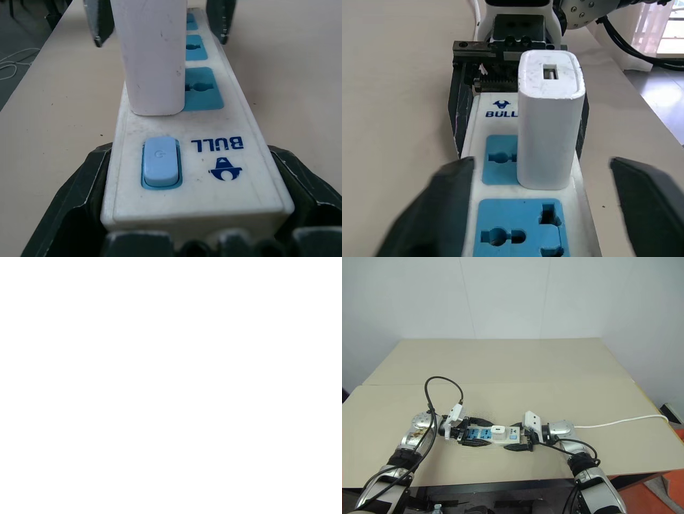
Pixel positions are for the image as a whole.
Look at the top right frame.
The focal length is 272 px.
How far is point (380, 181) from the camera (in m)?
0.172
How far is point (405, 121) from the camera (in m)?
0.217
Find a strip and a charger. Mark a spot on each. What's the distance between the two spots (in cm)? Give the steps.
Strip: pixel (526, 254), depth ≈ 10.0 cm
Charger: pixel (548, 121), depth ≈ 10.0 cm
Offset in the image plane ≈ 5.0 cm
Depth offset = 10.0 − 10.0 = 0.0 cm
Distance = √(offset in the image plane² + depth offset²) = √(5.0² + 0.0²) = 5.0 cm
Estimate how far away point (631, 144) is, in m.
0.207
